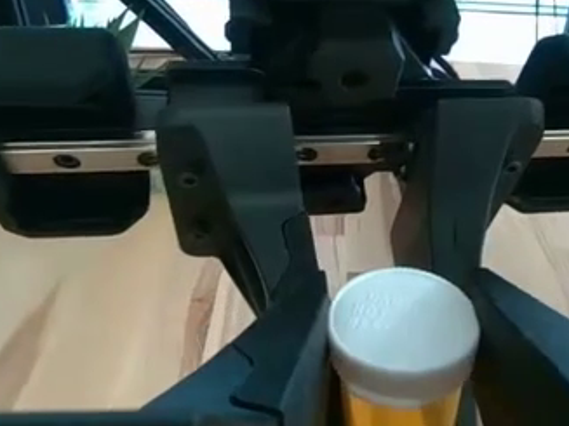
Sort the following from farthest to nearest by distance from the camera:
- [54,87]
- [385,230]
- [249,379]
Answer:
[385,230] → [54,87] → [249,379]

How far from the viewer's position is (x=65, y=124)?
0.436 ft

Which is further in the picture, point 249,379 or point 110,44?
point 110,44

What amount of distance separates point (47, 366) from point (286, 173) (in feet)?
0.888

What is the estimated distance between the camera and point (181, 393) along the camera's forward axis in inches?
2.53

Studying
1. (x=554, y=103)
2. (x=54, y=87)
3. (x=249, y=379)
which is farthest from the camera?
(x=554, y=103)

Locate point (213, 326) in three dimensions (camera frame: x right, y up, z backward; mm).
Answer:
(-44, -71, -364)

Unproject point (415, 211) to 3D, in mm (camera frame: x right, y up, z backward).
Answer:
(33, 0, -140)

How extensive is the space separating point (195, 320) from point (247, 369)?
12.05 inches

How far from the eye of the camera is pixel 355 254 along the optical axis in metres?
0.417

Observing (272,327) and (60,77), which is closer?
(272,327)

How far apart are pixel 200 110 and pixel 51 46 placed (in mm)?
35

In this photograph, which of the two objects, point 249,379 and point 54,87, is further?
point 54,87

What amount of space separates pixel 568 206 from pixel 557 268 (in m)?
0.258

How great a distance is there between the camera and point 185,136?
126 millimetres

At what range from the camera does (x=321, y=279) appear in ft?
0.335

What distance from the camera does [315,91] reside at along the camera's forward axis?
0.460ft

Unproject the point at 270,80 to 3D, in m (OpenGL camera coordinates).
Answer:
(-0.003, 0.033, -0.139)

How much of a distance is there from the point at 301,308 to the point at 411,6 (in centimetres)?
8.9

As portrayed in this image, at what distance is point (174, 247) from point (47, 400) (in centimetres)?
13.5

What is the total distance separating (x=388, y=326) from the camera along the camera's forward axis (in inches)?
3.56

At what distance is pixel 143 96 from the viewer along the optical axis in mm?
136

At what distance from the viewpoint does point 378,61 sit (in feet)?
0.444
